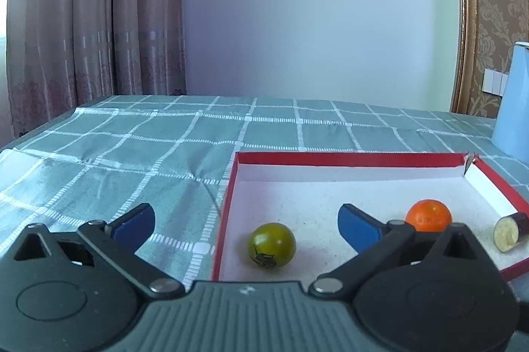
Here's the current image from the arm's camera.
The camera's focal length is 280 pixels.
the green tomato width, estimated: 3.4 centimeters
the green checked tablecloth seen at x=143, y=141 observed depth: 40.4 centimeters
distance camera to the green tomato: 17.9 centimeters
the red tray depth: 29.9 centimeters
